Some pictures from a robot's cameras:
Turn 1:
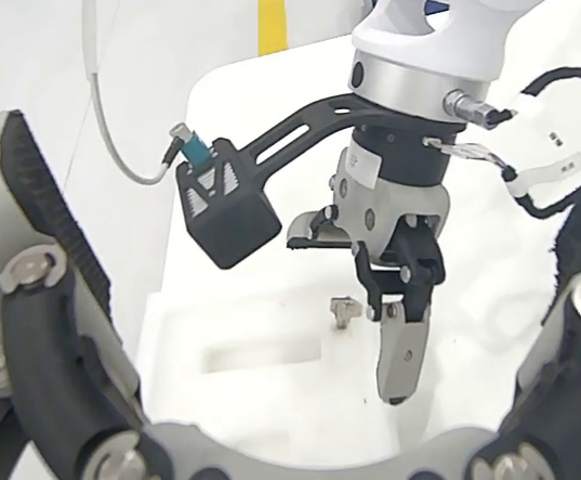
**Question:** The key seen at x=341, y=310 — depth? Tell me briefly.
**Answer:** 0.411 meters from the camera.

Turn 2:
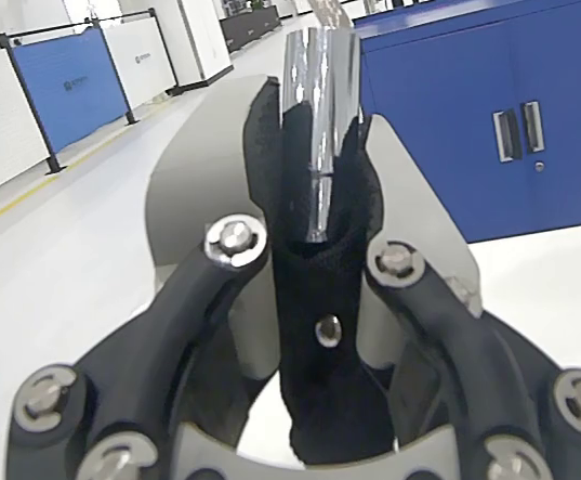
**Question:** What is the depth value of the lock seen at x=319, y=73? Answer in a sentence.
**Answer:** The depth is 0.116 meters.

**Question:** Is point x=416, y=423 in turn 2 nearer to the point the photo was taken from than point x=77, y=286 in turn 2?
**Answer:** Yes.

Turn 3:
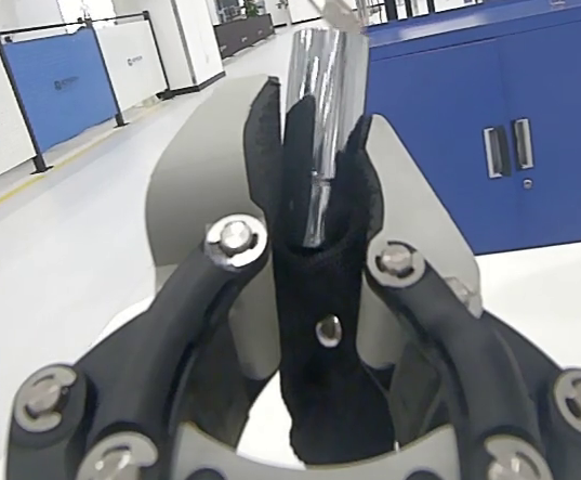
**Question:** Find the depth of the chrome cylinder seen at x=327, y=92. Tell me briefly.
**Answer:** Roughly 0.115 meters from the viewpoint.

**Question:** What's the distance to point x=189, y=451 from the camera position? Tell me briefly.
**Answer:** Approximately 0.072 meters.

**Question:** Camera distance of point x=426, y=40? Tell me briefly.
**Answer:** Maybe 0.975 meters.

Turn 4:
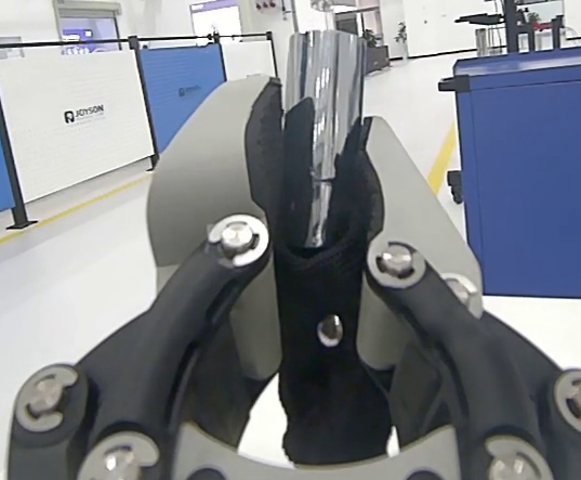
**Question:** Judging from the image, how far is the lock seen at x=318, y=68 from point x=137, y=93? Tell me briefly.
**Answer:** Close to 4.613 meters.

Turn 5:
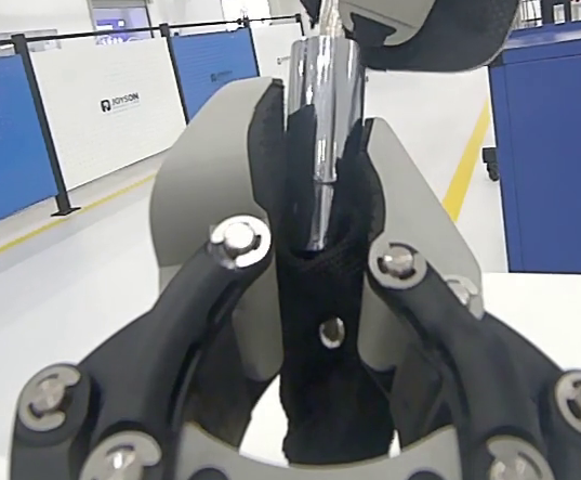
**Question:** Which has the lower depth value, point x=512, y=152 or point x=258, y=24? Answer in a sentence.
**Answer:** It's point x=512, y=152.

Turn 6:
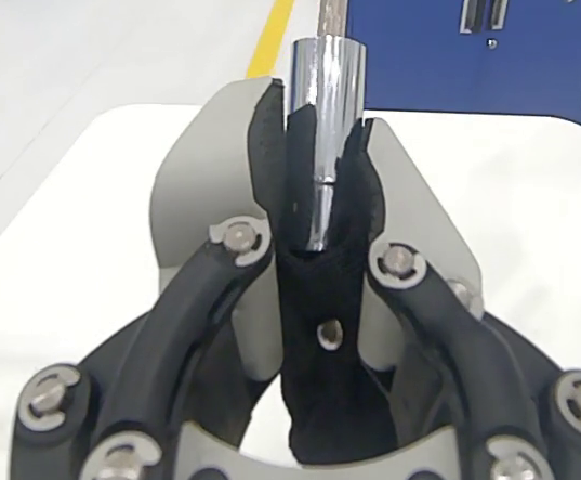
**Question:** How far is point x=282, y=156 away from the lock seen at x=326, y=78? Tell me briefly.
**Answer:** 0.021 meters

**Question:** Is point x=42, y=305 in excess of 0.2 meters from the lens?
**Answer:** Yes.

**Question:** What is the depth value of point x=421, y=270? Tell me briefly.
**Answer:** Maybe 0.090 meters.

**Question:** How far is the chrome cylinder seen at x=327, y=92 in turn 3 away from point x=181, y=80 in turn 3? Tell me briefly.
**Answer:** Roughly 6.585 meters in a straight line.

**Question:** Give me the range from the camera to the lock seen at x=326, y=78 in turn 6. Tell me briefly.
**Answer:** 0.115 meters, roughly.

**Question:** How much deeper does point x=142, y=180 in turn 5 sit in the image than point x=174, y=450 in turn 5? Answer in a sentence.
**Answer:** It's 4.006 meters deeper.

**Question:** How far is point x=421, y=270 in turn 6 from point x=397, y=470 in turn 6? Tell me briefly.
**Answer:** Around 0.033 meters, point to point.

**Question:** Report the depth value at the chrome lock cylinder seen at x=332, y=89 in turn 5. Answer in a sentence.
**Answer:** Its depth is about 0.116 meters.

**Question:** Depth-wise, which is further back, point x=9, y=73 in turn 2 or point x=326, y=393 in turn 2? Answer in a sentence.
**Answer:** That's point x=9, y=73 in turn 2.

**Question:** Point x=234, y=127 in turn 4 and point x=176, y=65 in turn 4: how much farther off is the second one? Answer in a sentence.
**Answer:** The gap is 4.702 meters.

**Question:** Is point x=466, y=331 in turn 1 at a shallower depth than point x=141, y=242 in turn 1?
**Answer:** Yes.

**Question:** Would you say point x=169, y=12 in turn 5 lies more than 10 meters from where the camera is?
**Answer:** No.

